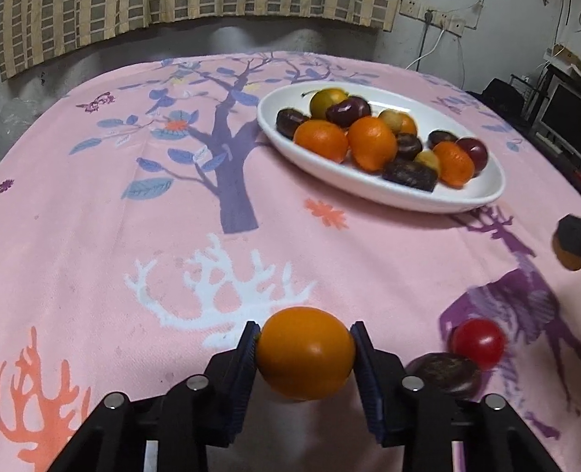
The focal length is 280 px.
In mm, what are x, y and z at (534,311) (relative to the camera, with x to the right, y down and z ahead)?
(183, 52, 148)

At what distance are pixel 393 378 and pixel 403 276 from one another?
0.095 meters

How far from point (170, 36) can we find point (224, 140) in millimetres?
825

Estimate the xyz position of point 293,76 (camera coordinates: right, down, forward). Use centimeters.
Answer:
(0.2, -25.3, 39.9)

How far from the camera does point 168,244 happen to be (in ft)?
0.546

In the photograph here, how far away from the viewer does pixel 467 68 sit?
96.0 cm

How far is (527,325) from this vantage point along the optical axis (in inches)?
5.55

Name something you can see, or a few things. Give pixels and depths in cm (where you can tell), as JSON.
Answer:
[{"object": "monitor", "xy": [579, 123]}, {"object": "small orange fruit", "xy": [305, 359], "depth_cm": 9.1}, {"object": "red cherry tomato", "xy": [478, 343], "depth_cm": 11.0}, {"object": "white oval plate", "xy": [487, 190]}, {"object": "pink deer-print cloth", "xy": [100, 256], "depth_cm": 15.1}, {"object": "dark brown fruit", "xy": [443, 372], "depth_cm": 9.7}]

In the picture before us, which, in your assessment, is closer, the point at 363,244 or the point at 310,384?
the point at 310,384

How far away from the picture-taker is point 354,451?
0.315 ft

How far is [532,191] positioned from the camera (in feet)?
0.880

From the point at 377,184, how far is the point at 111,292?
17.1 centimetres

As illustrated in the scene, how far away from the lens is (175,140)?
0.832 ft

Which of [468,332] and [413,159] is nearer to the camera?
[468,332]

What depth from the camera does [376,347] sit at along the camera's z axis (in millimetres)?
131

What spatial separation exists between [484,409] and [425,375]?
1.88 inches

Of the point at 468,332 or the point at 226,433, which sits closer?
the point at 226,433

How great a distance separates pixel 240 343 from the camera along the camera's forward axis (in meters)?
0.097
